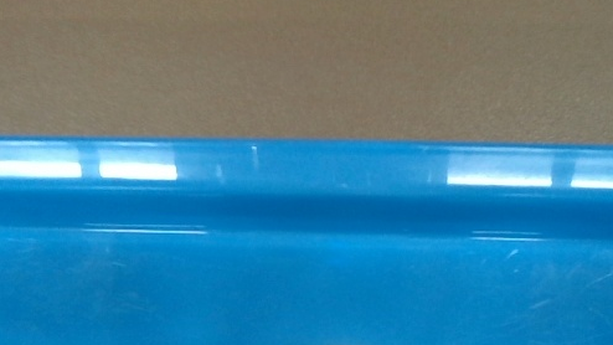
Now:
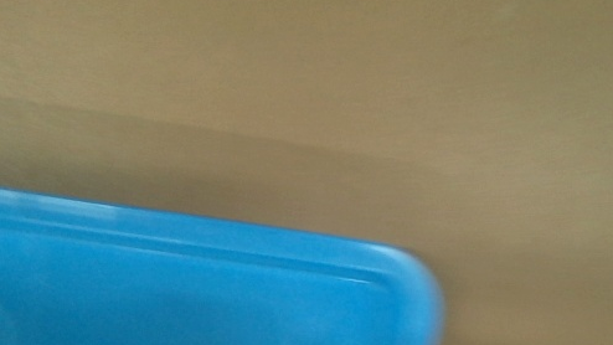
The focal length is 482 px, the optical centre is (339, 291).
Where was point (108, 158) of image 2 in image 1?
[225, 93]
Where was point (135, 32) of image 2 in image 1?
out of view
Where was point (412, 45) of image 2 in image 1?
out of view
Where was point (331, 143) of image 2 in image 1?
[589, 16]
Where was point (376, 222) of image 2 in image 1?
out of view
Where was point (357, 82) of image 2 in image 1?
out of view
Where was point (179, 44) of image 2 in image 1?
out of view
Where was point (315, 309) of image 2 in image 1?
[586, 303]
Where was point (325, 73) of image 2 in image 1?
out of view
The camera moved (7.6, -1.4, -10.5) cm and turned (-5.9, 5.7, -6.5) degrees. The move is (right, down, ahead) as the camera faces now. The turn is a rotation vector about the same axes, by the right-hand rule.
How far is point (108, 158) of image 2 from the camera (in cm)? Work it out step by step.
Match in image 1: (225, 93)
Lens distortion: small
Corrected for the turn = (225, 93) rotated by (5.9, -5.7, 6.5) degrees = (194, 10)
Shift in y = 10 − 158 = -148 px
Pixels from centre = 10 − 291 = -281 px
Depth = (focal length × move down − pixels from centre × move ahead) / shift = (482 × (-1.4) − (-281) × (-10.5)) / (-148) = (-674.8 − 2950.5) / (-148) = -3625.3 / (-148) = 24.5 cm
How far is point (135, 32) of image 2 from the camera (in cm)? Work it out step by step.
Match in image 1: out of view, so can't triangulate
Estimated depth ≈ 23.4 cm
